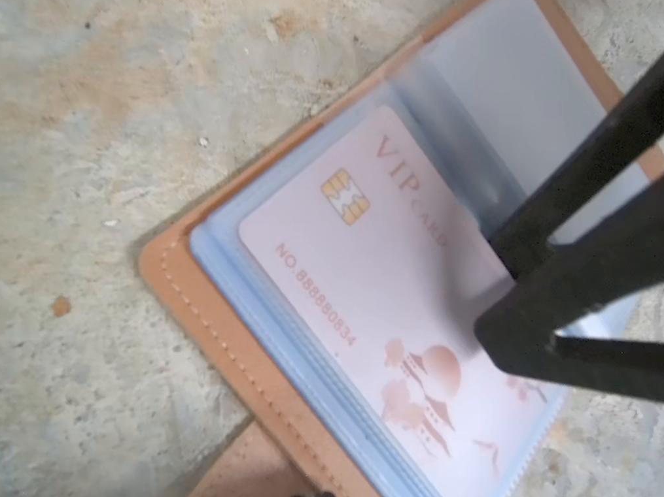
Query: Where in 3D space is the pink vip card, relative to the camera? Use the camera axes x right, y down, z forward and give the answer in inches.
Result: [0.6, -0.1, 4.2]
